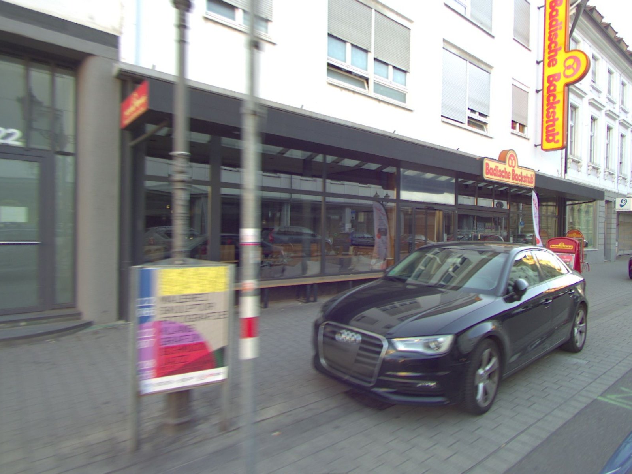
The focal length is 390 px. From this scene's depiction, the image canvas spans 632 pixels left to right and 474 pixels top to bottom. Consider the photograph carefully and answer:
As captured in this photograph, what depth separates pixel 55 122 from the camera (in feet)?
19.7

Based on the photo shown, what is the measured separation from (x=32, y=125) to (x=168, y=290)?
3.00 m

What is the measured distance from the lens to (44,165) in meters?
5.95

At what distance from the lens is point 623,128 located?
2165 cm

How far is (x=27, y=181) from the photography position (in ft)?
19.3

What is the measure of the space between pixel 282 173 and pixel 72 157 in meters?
6.29

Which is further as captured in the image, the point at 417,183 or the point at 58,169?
the point at 417,183

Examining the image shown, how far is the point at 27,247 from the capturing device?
5.88 m

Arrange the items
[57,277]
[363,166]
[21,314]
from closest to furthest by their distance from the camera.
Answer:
[21,314] < [57,277] < [363,166]

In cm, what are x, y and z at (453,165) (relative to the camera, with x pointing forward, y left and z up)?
(868, -310, 154)

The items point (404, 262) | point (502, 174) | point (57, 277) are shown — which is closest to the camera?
point (404, 262)

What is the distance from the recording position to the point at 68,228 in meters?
6.18

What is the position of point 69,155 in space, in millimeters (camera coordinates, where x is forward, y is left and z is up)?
(6151, 3759, 1199)

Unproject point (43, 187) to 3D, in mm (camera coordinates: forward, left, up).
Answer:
(5961, 4015, 709)

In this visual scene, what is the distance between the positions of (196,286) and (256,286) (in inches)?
40.9

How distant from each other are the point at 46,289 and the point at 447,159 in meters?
7.70

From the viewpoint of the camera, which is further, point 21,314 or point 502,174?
point 502,174

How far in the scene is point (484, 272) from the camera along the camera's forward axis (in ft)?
17.2

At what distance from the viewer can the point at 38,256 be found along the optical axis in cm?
596

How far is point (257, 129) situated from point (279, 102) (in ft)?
0.73

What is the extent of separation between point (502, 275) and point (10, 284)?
21.3 ft

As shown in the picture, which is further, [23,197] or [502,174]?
[502,174]

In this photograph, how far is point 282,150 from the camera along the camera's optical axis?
905cm
